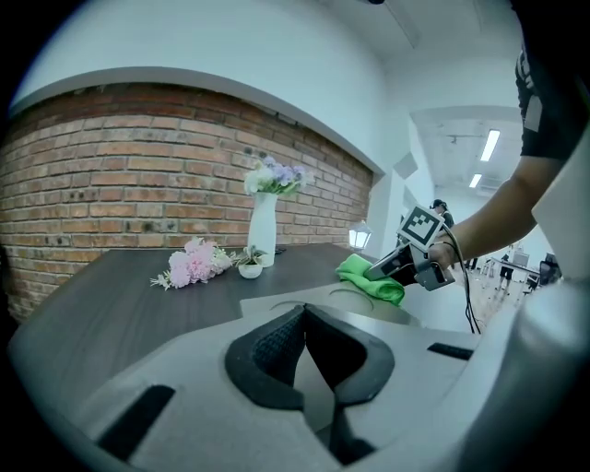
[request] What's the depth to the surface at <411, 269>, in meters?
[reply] 0.234 m
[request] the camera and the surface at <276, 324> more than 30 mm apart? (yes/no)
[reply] yes
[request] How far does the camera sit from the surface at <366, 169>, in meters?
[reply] 1.099 m
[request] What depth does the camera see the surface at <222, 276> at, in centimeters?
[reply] 34.0 cm
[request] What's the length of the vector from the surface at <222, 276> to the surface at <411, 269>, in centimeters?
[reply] 44.4 cm
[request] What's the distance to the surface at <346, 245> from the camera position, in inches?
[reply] 43.8 in
